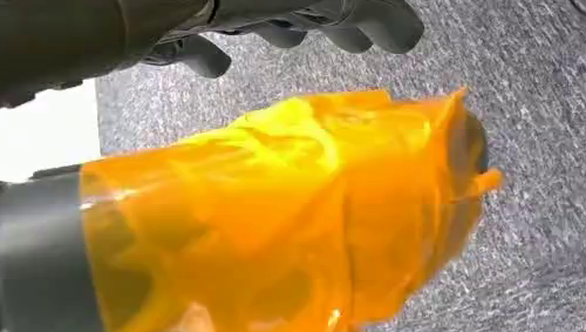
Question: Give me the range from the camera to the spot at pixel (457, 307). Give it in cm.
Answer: 61.0 cm.

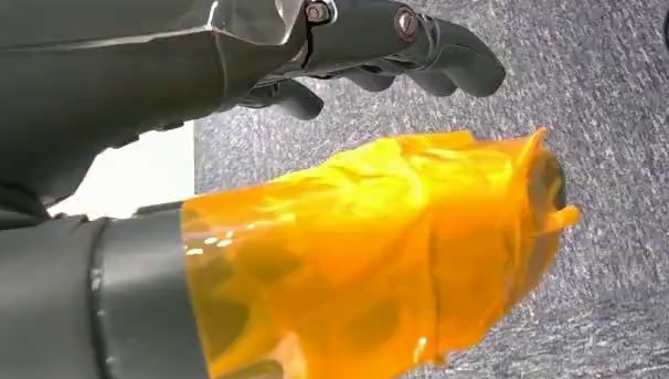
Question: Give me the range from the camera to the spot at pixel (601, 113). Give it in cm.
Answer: 54.7 cm.

